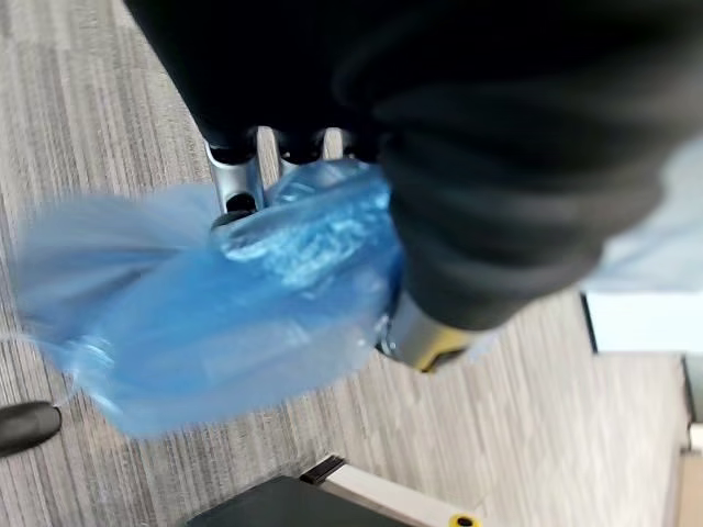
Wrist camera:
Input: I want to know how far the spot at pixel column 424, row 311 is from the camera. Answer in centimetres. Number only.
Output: 9.1
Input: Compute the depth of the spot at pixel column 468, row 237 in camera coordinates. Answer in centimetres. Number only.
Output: 6.5
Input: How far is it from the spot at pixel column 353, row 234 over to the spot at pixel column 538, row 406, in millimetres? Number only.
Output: 1663
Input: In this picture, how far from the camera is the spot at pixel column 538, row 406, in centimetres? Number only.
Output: 148.6
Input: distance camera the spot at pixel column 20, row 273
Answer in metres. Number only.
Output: 0.470
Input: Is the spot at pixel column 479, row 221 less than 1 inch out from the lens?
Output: no
